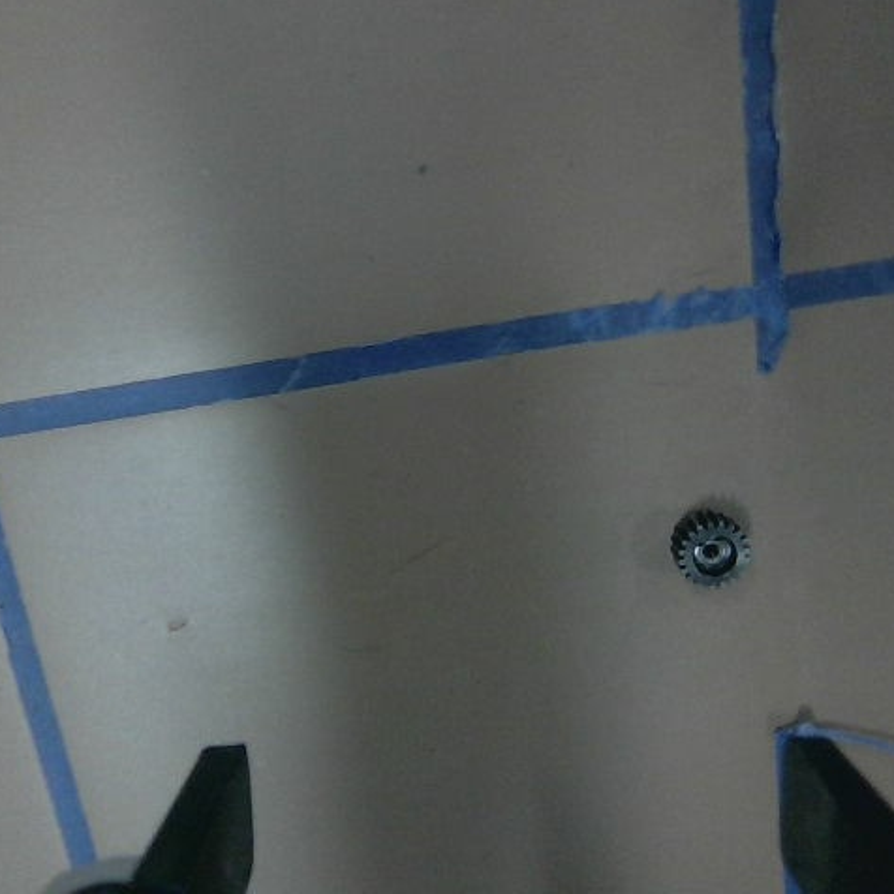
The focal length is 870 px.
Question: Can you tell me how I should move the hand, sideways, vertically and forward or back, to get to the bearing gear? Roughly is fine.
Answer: 7 cm right / 1 cm up / 11 cm forward

